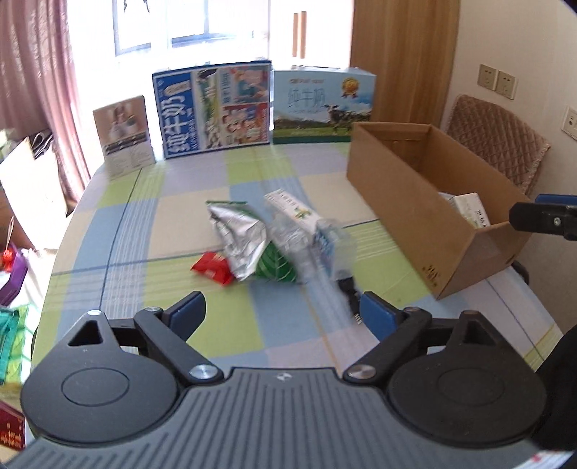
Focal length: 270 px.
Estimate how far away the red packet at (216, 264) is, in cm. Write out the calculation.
Actual span ≈ 3.7 cm
Edges: (210, 279), (221, 255)
Span in pixels = sqrt((221 - 210)^2 + (279 - 255)^2) = 26 px
Depth = focal length * actual span / span in pixels = 270 * 3.7 / 26 = 38.4 cm
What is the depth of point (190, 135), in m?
0.60
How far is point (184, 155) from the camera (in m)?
0.63
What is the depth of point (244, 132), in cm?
64.5
